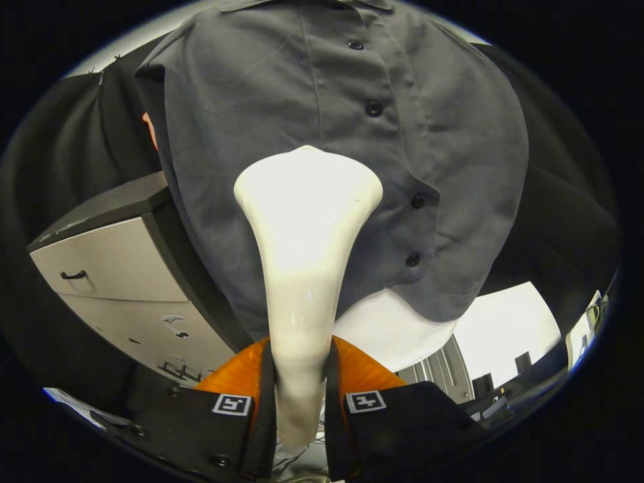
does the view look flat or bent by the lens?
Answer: it's strongly bent by a fisheye lens, with dark corners around the edge.
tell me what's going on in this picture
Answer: a gripper with orange fingers is holding a smooth white object with a flared end in front of a dark grey button-up shirt.
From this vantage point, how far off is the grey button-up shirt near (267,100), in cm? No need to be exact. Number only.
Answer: 16
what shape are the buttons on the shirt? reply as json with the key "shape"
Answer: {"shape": "round"}
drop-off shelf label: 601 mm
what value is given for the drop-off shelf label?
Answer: 601 mm
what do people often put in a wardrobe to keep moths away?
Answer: cedar blocks or mothballs
